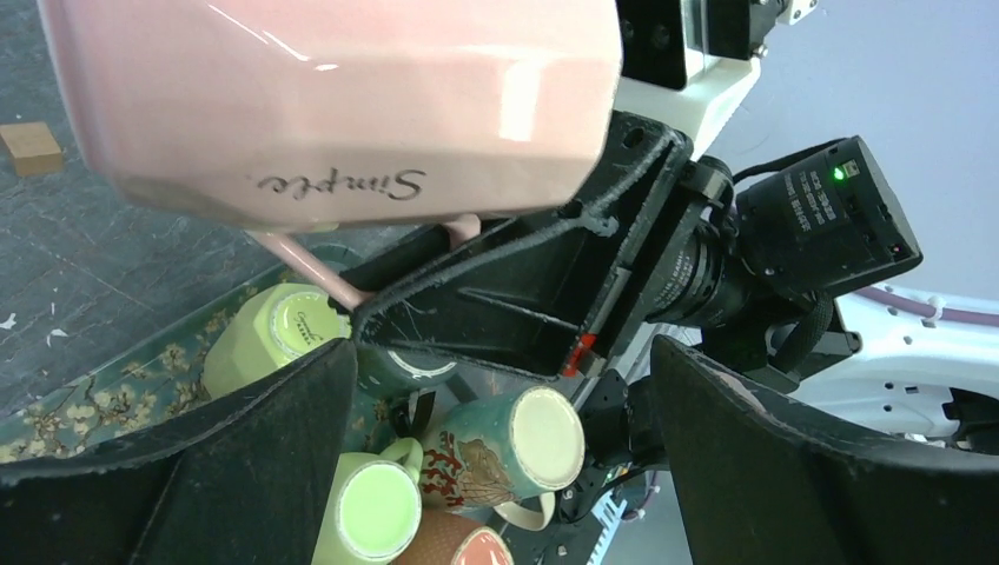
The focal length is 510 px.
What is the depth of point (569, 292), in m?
0.189
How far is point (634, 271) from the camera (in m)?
0.191
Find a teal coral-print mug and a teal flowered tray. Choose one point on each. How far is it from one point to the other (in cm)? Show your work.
Teal coral-print mug: at (504, 446), depth ≈ 35.1 cm
Teal flowered tray: at (144, 389), depth ≈ 34.3 cm
Offset in the image plane ≈ 24.9 cm
Depth offset = 35.1 - 34.3 = 0.8 cm
Straight-line distance = √(offset in the image plane² + depth offset²) = √(24.9² + 0.8²) = 24.9 cm
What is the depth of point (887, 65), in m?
0.535
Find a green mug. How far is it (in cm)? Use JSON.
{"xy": [372, 514], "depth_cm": 30.6}
